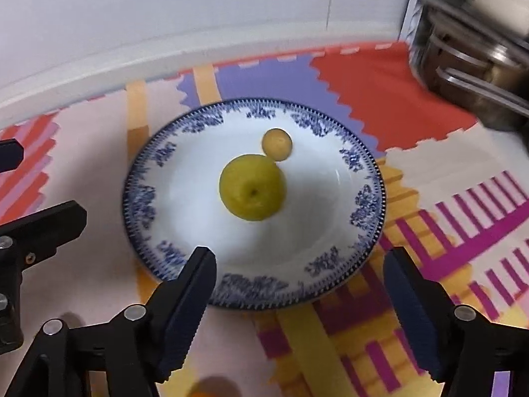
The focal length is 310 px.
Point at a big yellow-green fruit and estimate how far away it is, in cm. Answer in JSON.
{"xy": [252, 186], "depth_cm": 20.4}
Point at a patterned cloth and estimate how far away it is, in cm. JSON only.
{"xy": [318, 373], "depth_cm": 16.0}
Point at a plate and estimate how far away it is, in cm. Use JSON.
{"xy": [288, 258], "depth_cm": 21.1}
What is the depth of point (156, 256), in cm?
19.3
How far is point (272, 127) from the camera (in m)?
0.305
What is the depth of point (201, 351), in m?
0.162
